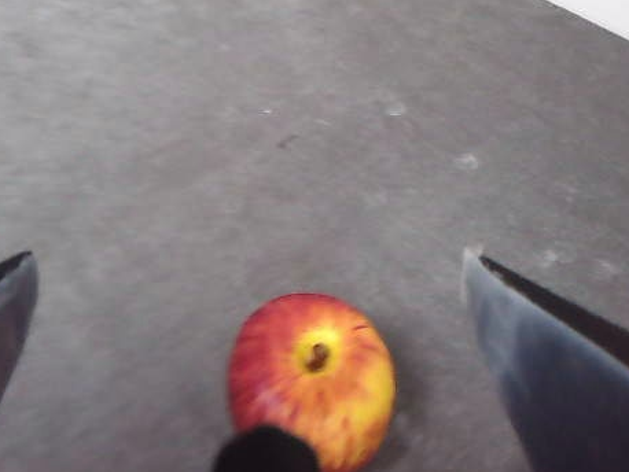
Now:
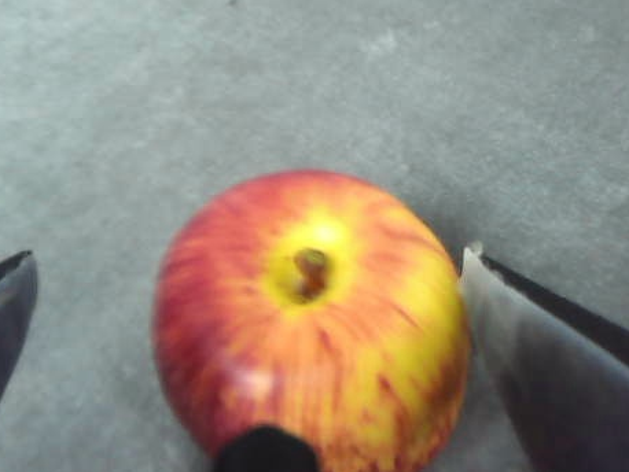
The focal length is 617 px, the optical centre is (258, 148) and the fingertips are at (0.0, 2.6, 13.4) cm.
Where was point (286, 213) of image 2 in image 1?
[311, 320]
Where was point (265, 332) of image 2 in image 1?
[292, 384]
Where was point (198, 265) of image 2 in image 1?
[260, 340]
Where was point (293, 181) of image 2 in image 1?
[317, 301]
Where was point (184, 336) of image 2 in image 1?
[248, 379]
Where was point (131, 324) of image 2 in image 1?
[193, 360]
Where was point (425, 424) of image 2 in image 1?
[361, 446]
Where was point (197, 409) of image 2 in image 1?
[249, 418]
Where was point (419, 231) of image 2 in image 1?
[378, 345]
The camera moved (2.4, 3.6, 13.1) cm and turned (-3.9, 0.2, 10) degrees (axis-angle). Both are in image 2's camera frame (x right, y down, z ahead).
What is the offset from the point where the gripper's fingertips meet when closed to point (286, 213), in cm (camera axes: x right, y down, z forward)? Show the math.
Match in image 1: (311, 320)
Lens distortion: small
Corrected for the turn = (311, 320) rotated by (3.9, -0.2, -10) degrees = (333, 264)
Parallax in y = 264 − 213 = 51 px
Pixels from centre = 264 − 148 = 116 px
Depth = (focal length × move down − pixels from centre × move ahead) / parallax = (617 × 3.6 − 116 × 13.1) / 51 = (2221.2 − 1519.6) / 51 = 701.6 / 51 = 13.8 cm
Right of the camera = (x − centre x) × depth / focal length = (286 − 258) × 13.8 / 617 = 0.6 cm
Down from the camera = (y − centre y) × depth / focal length = (213 − 148) × 13.8 / 617 = 1.5 cm
From the fingertips = (right, down, depth) − fingertips = (0.6, 1.5, 13.8) − (0.0, 2.6, 13.4) = (0.6, -1.1, 0.4) cm
Between the fingers? maybe
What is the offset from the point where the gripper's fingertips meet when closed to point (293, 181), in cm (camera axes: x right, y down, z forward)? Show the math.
Match in image 1: (317, 301)
Lens distortion: small
Corrected for the turn = (317, 301) rotated by (3.9, -0.2, -10) degrees = (336, 245)
Parallax in y = 245 − 181 = 64 px
Pixels from centre = 245 − 148 = 97 px
Depth = (focal length × move down − pixels from centre × move ahead) / parallax = (617 × 3.6 − 97 × 13.1) / 64 = (2221.2 − 1270.7) / 64 = 950.5 / 64 = 14.9 cm
Right of the camera = (x − centre x) × depth / focal length = (293 − 258) × 14.9 / 617 = 0.8 cm
Down from the camera = (y − centre y) × depth / focal length = (181 − 148) × 14.9 / 617 = 0.8 cm
From the fingertips = (right, down, depth) − fingertips = (0.8, 0.8, 14.9) − (0.0, 2.6, 13.4) = (0.8, -1.8, 1.5) cm
Between the fingers? no
